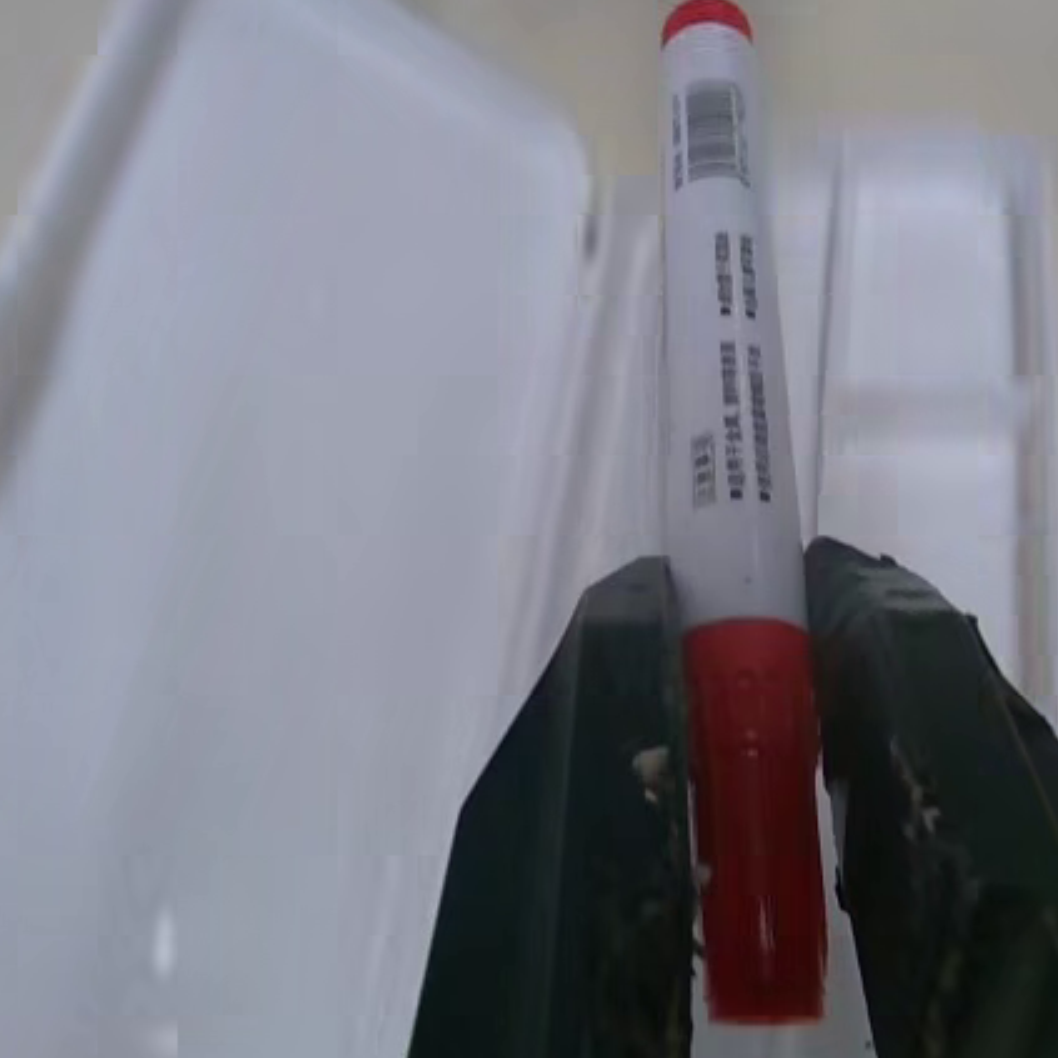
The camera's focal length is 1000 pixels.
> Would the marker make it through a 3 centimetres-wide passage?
yes
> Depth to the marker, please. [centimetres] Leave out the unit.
9.4
